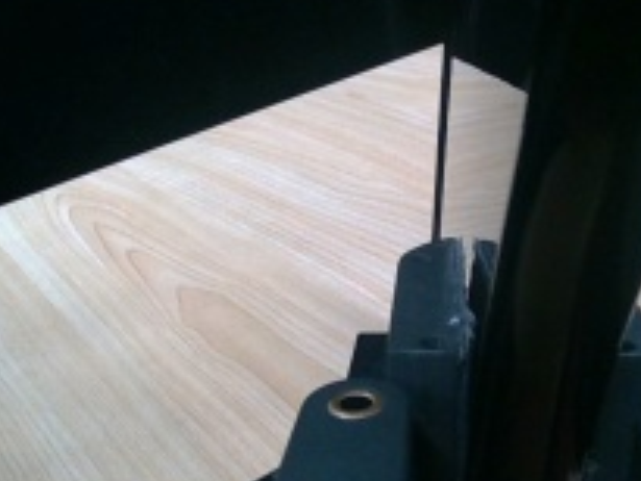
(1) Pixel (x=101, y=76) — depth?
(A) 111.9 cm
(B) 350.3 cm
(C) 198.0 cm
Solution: A
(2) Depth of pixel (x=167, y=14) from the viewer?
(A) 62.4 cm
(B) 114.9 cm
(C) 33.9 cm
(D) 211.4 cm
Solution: B
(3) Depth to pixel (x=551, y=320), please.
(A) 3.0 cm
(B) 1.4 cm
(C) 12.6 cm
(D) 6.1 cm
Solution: D
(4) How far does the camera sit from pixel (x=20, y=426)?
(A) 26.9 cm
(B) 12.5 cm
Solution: A
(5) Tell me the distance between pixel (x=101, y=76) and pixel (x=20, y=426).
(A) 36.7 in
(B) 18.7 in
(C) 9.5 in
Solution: A
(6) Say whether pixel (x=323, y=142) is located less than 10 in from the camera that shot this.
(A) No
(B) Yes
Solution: A
